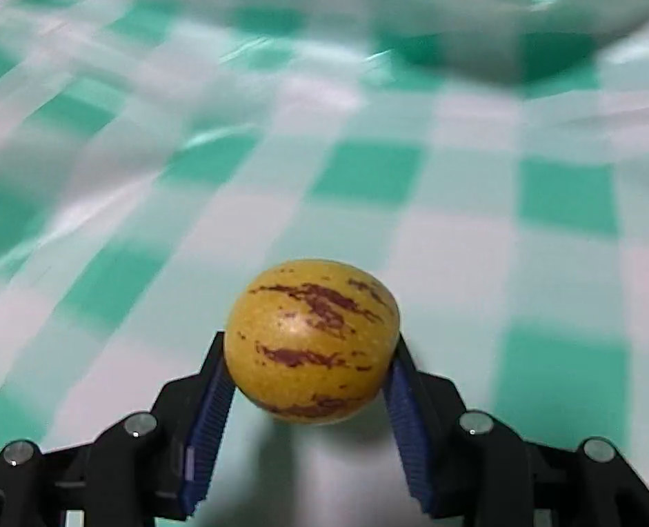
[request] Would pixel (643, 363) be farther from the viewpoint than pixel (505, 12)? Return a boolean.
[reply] False
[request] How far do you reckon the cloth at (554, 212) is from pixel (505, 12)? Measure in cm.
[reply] 12.2 centimeters
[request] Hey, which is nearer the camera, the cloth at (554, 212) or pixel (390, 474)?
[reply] Pixel (390, 474)
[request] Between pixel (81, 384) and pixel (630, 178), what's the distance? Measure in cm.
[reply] 30.4 centimeters
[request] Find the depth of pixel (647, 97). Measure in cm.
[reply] 18.8 centimeters
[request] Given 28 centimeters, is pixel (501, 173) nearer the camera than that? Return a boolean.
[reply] True
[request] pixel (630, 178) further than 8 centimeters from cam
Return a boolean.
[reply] True
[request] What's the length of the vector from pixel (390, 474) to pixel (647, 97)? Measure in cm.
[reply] 25.1 centimeters
